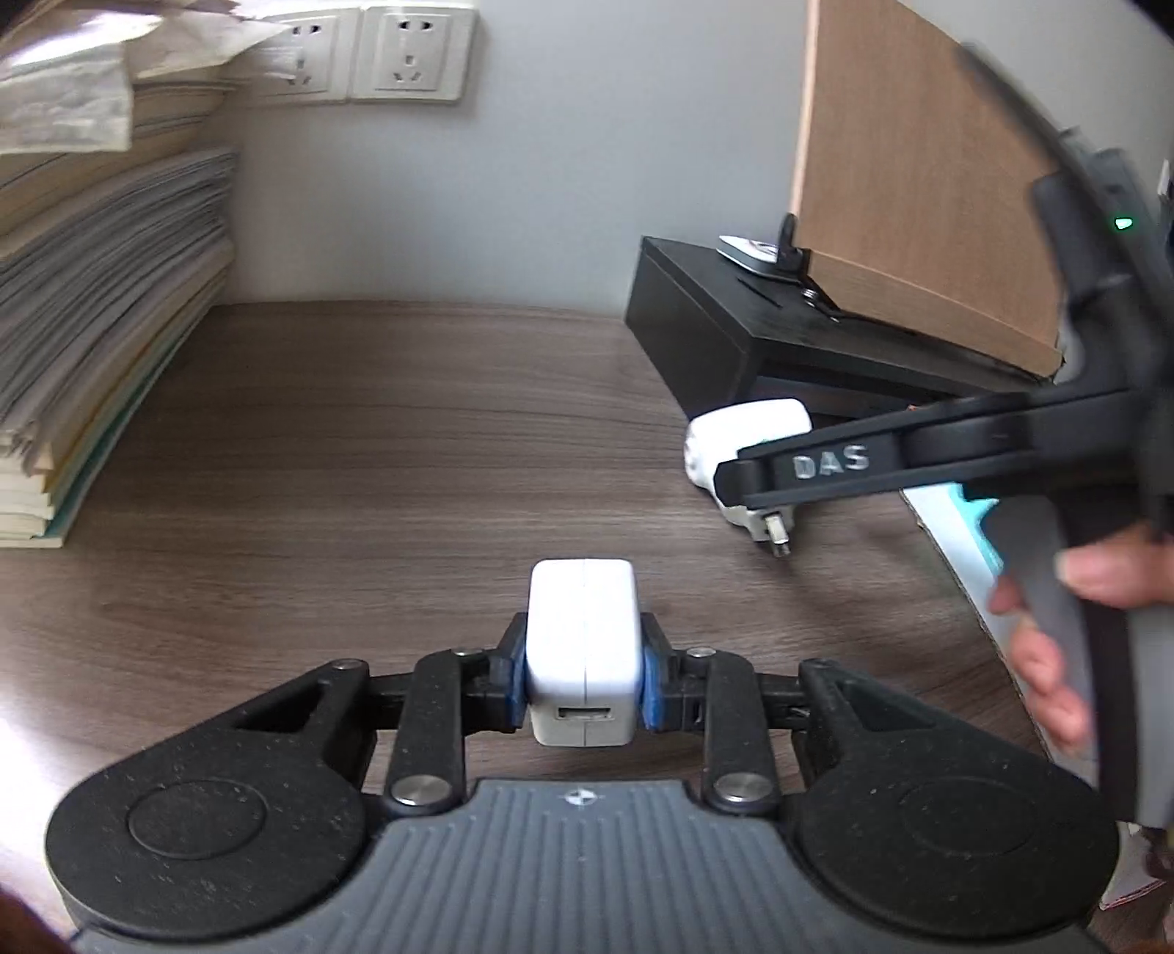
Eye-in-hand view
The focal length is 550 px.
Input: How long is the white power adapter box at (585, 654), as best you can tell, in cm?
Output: 5 centimetres
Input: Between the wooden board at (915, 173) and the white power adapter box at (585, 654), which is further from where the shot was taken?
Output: the wooden board
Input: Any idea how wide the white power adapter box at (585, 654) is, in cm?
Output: 3 centimetres
